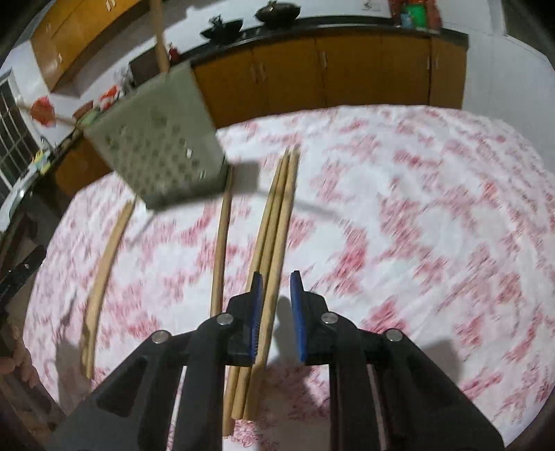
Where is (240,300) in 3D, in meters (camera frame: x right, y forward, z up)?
(-0.016, 0.092, -0.034)

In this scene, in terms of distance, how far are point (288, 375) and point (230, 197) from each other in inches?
7.05

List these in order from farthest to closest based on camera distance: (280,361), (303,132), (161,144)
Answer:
(303,132)
(161,144)
(280,361)

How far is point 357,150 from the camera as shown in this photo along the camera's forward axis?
0.769 feet

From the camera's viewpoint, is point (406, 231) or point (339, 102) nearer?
point (406, 231)

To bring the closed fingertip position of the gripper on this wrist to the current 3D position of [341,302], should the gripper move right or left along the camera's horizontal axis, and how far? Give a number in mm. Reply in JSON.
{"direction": "right", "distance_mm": 44}

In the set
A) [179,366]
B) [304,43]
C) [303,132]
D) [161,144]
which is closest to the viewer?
[179,366]

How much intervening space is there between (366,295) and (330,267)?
0.035 m

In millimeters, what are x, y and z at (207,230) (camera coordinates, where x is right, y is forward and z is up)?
(-69, 207, -4)

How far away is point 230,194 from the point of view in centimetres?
22.8

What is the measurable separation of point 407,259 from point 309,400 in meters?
0.123

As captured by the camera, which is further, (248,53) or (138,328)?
(248,53)

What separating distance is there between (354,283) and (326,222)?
0.196 ft

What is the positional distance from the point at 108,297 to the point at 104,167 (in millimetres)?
1934

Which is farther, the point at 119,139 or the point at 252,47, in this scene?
the point at 252,47

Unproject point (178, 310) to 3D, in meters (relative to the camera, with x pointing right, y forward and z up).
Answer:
(-0.084, 0.159, -0.072)

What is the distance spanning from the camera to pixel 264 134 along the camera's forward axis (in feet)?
0.984

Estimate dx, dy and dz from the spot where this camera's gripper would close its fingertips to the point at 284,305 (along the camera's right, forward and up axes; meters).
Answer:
(0.005, 0.016, -0.020)

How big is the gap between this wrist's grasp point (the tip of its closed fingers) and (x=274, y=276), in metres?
0.027

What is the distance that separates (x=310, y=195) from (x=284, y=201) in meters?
0.027

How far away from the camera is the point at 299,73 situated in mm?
1055

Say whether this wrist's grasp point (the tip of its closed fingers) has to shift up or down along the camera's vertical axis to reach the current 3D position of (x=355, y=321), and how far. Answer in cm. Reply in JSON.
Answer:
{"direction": "down", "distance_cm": 2.7}

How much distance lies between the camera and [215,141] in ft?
0.718

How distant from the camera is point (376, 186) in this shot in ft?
0.631

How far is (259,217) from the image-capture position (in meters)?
0.201

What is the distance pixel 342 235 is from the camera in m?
0.168

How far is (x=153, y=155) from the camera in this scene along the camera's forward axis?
190mm
